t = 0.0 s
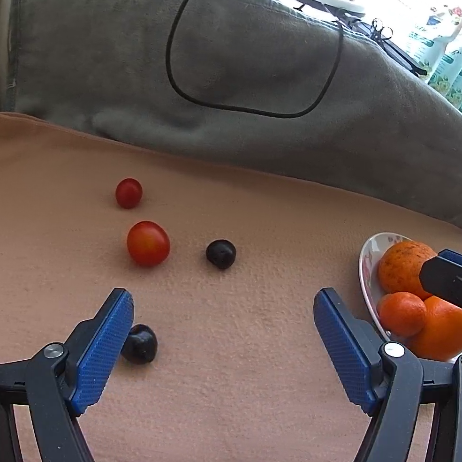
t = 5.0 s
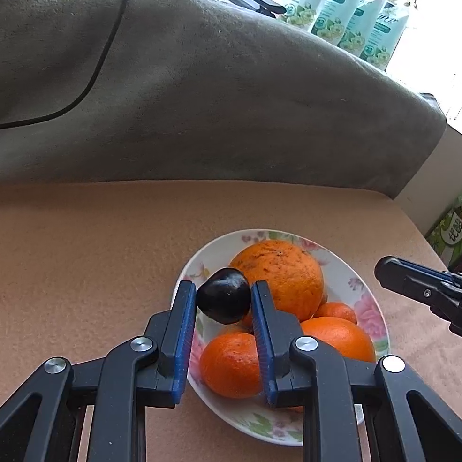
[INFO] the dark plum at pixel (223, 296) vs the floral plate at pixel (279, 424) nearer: the dark plum
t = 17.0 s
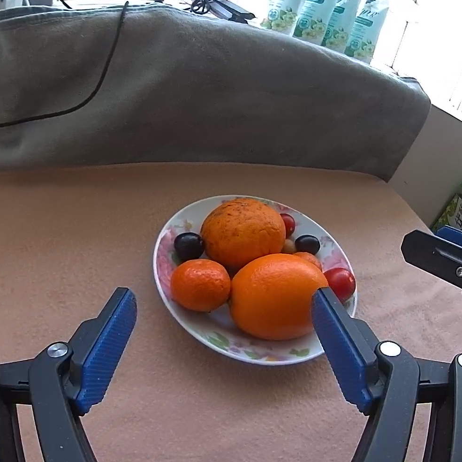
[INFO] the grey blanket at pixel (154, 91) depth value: 26.9 cm
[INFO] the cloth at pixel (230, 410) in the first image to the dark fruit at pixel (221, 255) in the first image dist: 11.7 cm
